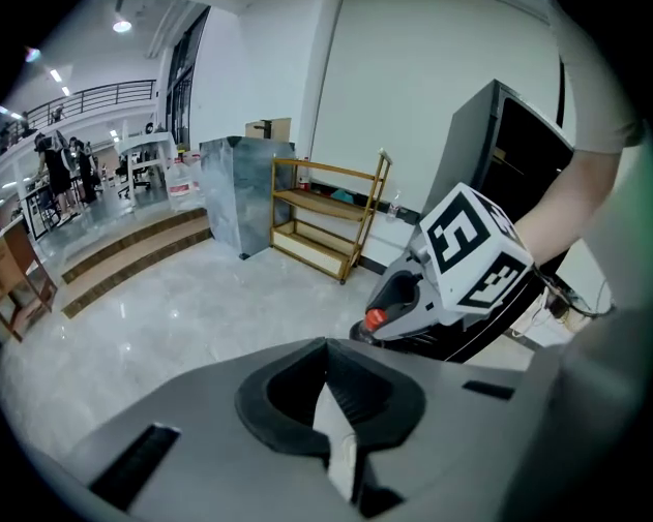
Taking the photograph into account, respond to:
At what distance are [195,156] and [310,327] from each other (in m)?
1.942

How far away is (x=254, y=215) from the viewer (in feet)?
3.351

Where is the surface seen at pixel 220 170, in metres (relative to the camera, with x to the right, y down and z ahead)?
(-0.661, -0.575, 0.791)

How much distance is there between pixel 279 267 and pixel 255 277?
0.199m

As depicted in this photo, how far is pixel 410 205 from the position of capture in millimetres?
1038

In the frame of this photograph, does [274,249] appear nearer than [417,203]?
No

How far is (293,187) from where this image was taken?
1216 mm

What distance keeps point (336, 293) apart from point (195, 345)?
83.9 centimetres

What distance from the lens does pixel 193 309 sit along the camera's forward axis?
691 millimetres

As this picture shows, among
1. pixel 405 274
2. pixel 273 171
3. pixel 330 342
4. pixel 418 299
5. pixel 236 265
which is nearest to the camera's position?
pixel 330 342

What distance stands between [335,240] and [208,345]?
110.2 centimetres

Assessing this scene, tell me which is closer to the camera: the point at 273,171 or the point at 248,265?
the point at 273,171

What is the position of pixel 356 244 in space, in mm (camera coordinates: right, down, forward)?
(179, -99, 920)

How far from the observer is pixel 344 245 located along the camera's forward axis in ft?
4.142

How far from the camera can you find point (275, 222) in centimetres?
123.0

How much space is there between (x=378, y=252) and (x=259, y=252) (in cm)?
94.3

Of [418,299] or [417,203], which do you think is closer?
[418,299]

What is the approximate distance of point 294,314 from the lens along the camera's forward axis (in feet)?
2.674

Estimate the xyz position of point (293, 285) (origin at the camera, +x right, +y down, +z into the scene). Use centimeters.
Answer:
(-21.3, 16.1, 99.0)

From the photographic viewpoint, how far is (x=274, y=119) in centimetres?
101.2

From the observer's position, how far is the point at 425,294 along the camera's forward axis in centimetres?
15.1

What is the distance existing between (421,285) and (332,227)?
1155mm

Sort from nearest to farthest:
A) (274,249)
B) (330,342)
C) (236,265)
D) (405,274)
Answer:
(330,342) < (405,274) < (236,265) < (274,249)
